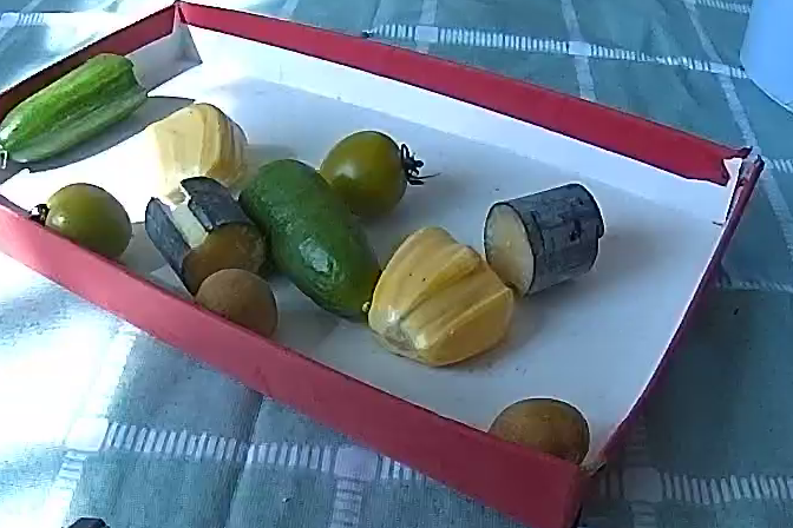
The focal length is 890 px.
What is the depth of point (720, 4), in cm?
55.4
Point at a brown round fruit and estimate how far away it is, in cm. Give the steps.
Position in the image: (237, 295)
Endpoints: (206, 279), (278, 313)
Span in the image = √((278 − 206)² + (313 − 279)²) = 80 px
Real span ≈ 2.6 cm
Depth = focal length × real span / span in the image = 890 × 2.6 / 80 = 28.9 cm
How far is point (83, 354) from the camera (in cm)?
30.8
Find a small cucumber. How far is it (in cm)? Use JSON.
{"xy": [100, 92], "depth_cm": 39.8}
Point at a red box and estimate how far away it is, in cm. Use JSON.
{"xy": [532, 486], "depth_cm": 23.7}
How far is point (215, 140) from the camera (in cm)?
35.8
